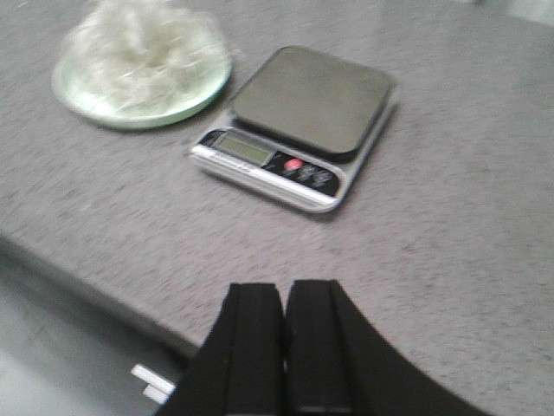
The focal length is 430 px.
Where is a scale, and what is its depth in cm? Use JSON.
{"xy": [293, 138], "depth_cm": 39.3}
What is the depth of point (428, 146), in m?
0.448
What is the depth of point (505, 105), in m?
0.501
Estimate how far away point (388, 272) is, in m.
0.344
